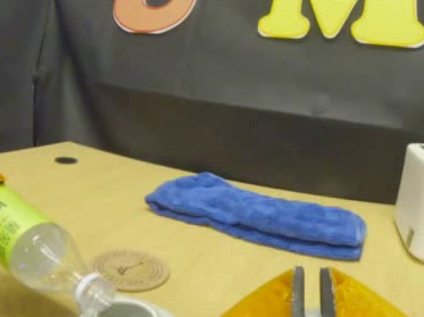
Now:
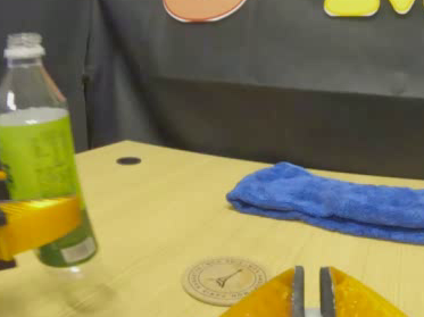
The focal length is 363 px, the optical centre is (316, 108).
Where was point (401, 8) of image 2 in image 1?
[329, 33]
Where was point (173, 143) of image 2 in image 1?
[110, 147]
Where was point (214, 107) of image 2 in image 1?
[149, 116]
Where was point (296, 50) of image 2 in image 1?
[226, 67]
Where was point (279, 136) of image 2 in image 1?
[205, 148]
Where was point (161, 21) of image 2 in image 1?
[109, 29]
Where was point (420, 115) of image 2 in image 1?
[336, 135]
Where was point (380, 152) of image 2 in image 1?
[297, 169]
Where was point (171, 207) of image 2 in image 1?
[95, 206]
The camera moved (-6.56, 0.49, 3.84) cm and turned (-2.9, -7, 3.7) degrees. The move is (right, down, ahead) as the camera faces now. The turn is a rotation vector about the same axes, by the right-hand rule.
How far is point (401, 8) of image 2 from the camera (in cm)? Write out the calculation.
Match in image 1: (329, 33)
Lens distortion: too large to triangulate
Depth by eye ≈ 66.5 cm
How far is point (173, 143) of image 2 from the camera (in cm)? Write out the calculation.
Match in image 1: (110, 147)
Lens distortion: too large to triangulate
Depth by eye ≈ 89.8 cm
